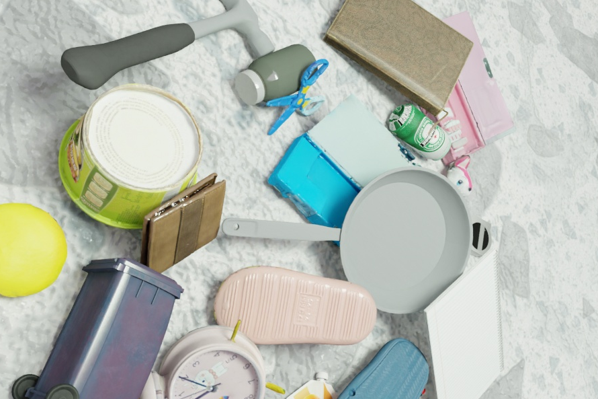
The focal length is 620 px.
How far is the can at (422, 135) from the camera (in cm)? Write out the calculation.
Edge pixels: (393, 110), (444, 156)
Actual span across the line of sight ≈ 10.8 cm
Apparent span = √((444 − 393)² + (156 − 110)²) = 69 px
Depth = focal length × actual span / apparent span = 620 × 10.8 / 69 = 97.0 cm
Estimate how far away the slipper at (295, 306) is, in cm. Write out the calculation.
Edge pixels: (213, 305), (376, 305)
Actual span across the line of sight ≈ 20.1 cm
Apparent span = 376 − 213 = 163 px
Depth = focal length × actual span / apparent span = 620 × 20.1 / 163 = 76.5 cm
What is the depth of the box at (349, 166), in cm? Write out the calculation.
Edge pixels: (290, 201), (383, 124)
Actual span across the line of sight ≈ 17.1 cm
Apparent span = √((383 − 290)² + (201 − 124)²) = 121 px
Depth = focal length × actual span / apparent span = 620 × 17.1 / 121 = 87.6 cm
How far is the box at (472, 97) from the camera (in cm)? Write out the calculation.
Edge pixels: (443, 20), (493, 142)
Actual span across the line of sight ≈ 22.6 cm
Apparent span = √((493 − 443)² + (142 − 20)²) = 132 px
Depth = focal length × actual span / apparent span = 620 × 22.6 / 132 = 106.2 cm
